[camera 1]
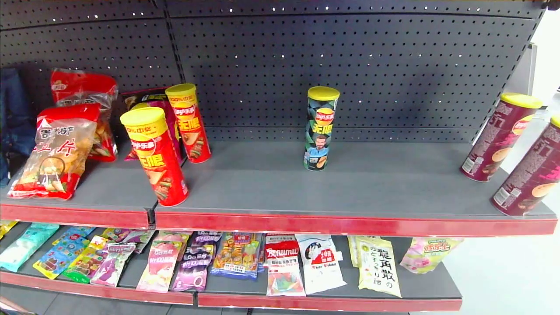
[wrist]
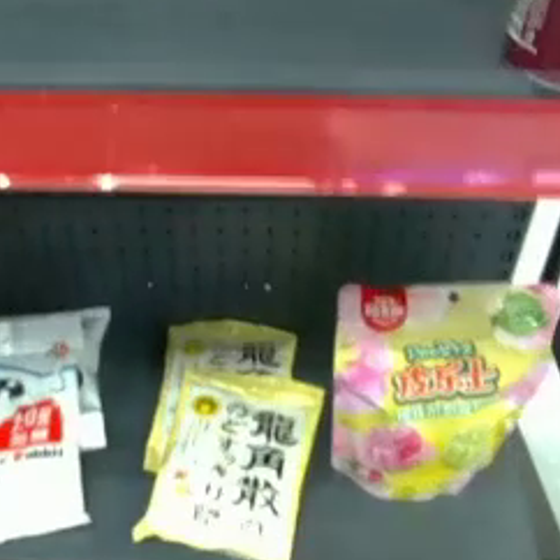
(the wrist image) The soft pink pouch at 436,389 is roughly 0.163 metres across.
